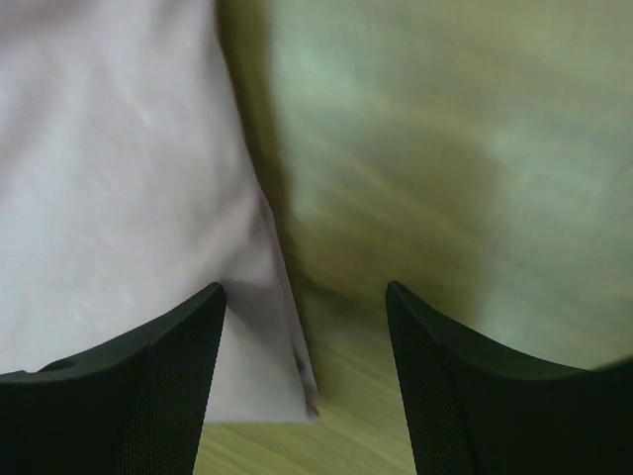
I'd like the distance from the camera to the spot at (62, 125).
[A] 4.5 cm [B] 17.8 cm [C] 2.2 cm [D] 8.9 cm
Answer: B
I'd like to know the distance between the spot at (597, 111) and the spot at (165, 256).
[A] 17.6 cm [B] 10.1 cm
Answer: A
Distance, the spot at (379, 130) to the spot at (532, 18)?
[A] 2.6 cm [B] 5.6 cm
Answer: B
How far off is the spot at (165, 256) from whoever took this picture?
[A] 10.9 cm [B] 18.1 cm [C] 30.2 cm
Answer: B
